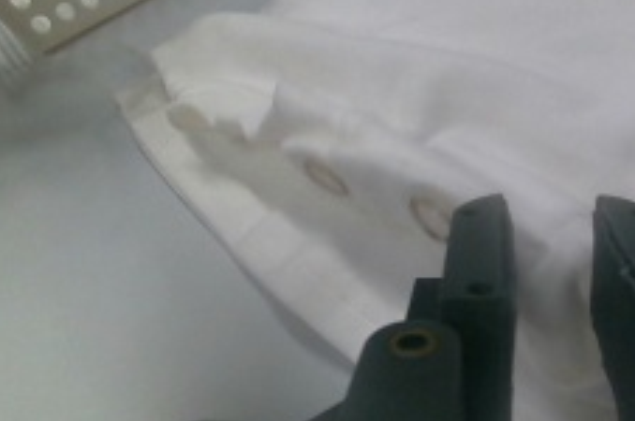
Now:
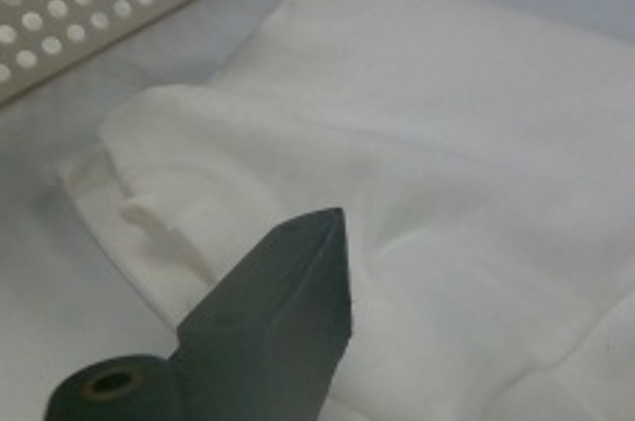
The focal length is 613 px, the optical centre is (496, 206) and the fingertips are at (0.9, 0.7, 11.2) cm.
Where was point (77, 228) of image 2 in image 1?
[134, 148]
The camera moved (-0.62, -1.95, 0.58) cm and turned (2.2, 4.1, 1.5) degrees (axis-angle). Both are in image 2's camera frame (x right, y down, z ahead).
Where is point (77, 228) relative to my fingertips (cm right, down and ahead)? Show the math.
Same point in image 1: (134, 148)
Lens distortion: small
Without the rotation = (134, 148) rotated by (-2.2, -4.1, -1.5) degrees = (72, 180)
Parallax in y = 180 − 228 = -48 px
Pixels from centre = 180 − 206 = -26 px
Depth = (focal length × move down − pixels from centre × move ahead) ÷ parallax = (613 × (-1.95) − (-26) × 0.58) ÷ (-48) = (-1195.35 − (-15.08)) ÷ (-48) = -1180.27 ÷ (-48) = 24.6 cm
Right of the camera ≈ -17.0 cm
Down from the camera ≈ 0.9 cm
From the fingertips = (right, down, depth) − fingertips = (-17.0, 0.9, 24.6) − (0.9, 0.7, 11.2) = (-17.9, 0.2, 13.4) cm
If I closed now, would that point be between the fingertips? no
